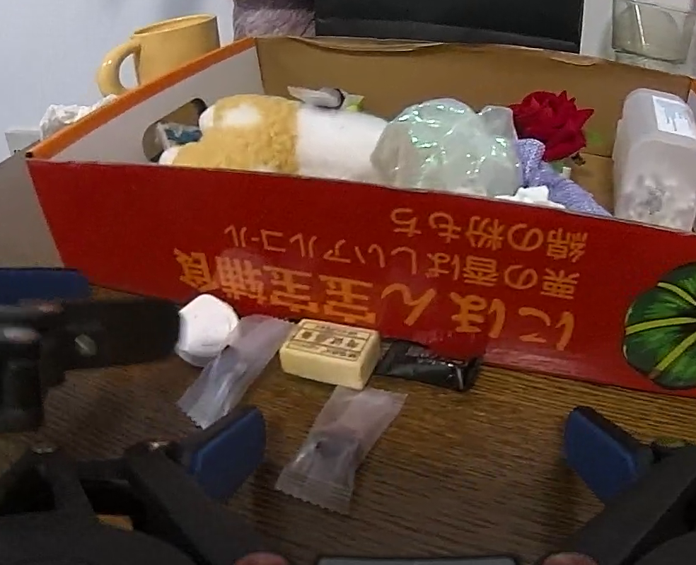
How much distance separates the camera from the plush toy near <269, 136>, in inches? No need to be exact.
About 10 in
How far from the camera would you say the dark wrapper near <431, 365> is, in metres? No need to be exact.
About 0.18 m
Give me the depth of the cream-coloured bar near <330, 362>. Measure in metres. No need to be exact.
About 0.18 m
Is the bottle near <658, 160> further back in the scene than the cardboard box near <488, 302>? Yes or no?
Yes
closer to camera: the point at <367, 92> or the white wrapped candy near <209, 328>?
The white wrapped candy near <209, 328>
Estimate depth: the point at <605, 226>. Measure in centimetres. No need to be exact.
About 13 cm
